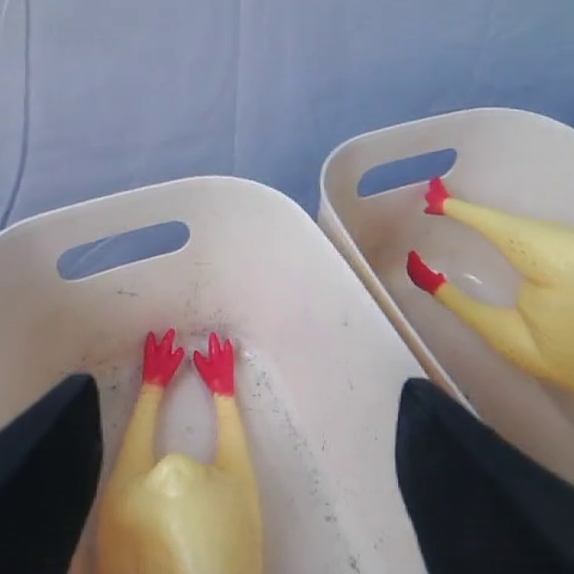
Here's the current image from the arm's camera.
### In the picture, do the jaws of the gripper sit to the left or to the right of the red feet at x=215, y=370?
right

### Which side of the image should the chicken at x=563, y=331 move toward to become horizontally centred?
left

